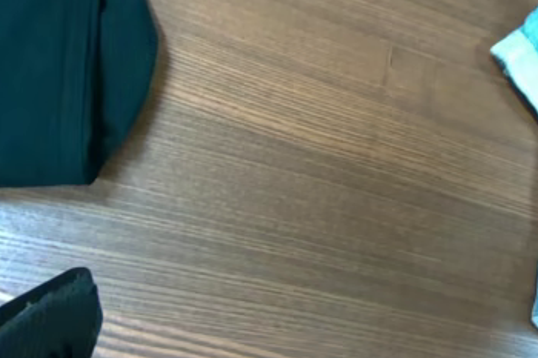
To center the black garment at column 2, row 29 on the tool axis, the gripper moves one hundred sixty-seven millimetres to the left and four millimetres up.
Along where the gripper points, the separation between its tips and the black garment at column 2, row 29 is one hundred sixty-five millimetres.
